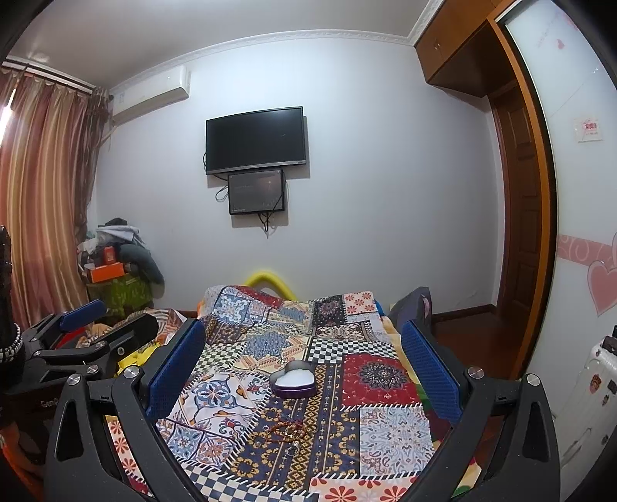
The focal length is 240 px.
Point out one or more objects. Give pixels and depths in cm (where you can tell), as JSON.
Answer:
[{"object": "heart-shaped purple jewelry box", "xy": [293, 379], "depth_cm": 46.4}, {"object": "small ring", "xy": [294, 449]}, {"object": "thin reddish bracelet", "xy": [285, 429]}, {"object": "orange box", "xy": [110, 270], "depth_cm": 129.0}, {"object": "patchwork bedspread", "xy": [378, 371], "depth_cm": 46.7}, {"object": "wall TV", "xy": [255, 140], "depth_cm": 148.6}]

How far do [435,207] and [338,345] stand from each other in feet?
4.80

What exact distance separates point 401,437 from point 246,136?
1.73 metres

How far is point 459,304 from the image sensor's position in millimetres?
1713

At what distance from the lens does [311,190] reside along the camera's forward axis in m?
1.60

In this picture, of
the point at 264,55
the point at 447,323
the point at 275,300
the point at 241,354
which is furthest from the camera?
the point at 447,323

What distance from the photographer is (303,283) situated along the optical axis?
1722 mm

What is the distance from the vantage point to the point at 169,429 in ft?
0.92

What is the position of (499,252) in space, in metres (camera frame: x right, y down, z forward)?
(1.760, -0.028, 1.571)

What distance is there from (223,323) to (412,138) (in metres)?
1.73

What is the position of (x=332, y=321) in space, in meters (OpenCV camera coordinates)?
(0.123, 0.258, 0.911)

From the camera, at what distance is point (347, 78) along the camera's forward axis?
4.694 feet

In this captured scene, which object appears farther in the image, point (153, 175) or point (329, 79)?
point (153, 175)

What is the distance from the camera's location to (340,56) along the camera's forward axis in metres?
1.39

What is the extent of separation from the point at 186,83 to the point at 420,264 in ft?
7.83

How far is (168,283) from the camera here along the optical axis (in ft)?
5.81

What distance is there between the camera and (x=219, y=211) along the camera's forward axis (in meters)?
1.66

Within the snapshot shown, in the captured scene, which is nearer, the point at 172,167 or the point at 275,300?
the point at 275,300
